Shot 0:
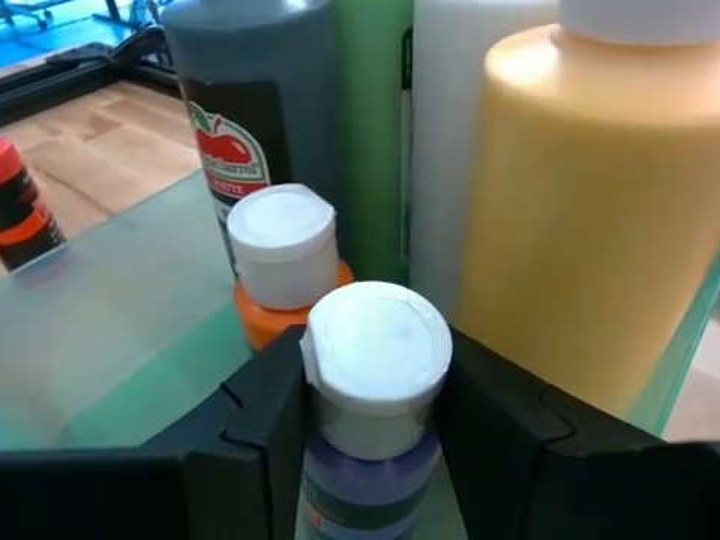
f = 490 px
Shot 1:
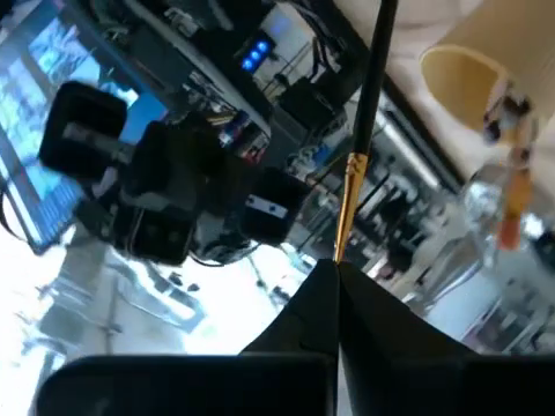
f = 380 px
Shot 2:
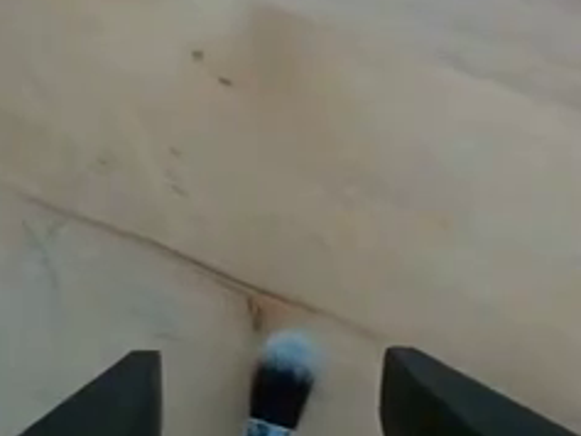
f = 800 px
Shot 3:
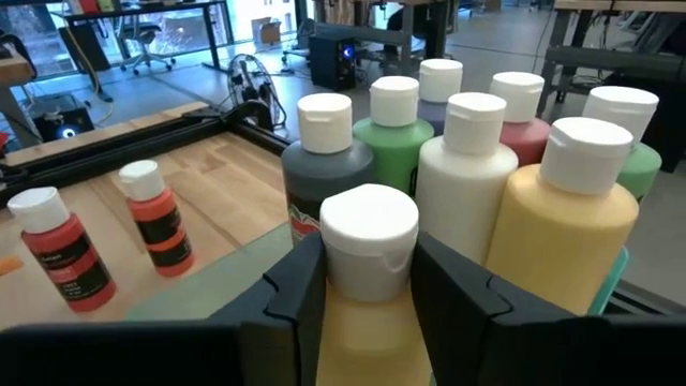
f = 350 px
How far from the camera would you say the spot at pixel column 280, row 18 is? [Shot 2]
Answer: The z-distance from the camera to the spot at pixel column 280, row 18 is 13.3 centimeters.
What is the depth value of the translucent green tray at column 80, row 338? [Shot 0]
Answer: Along the camera's viewing axis, the translucent green tray at column 80, row 338 is 18.1 centimeters out.
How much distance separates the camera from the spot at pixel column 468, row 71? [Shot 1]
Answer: The estimated depth of the spot at pixel column 468, row 71 from the camera is 23.4 centimeters.
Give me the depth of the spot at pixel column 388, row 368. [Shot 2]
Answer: In camera coordinates, the spot at pixel column 388, row 368 has a depth of 10.9 centimeters.
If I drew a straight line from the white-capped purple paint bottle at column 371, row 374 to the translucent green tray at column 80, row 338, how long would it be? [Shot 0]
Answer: Straight-line distance, the white-capped purple paint bottle at column 371, row 374 to the translucent green tray at column 80, row 338: 14.6 centimeters.
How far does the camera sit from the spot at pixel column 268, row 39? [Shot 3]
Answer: The spot at pixel column 268, row 39 lies at roughly 463.1 centimeters from the camera.
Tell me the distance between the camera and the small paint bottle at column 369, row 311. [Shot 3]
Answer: The z-distance from the camera to the small paint bottle at column 369, row 311 is 9.8 centimeters.
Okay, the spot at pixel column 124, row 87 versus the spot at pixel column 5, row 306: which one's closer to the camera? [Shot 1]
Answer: Between the spot at pixel column 124, row 87 and the spot at pixel column 5, row 306, the one closer to the camera is the spot at pixel column 124, row 87.
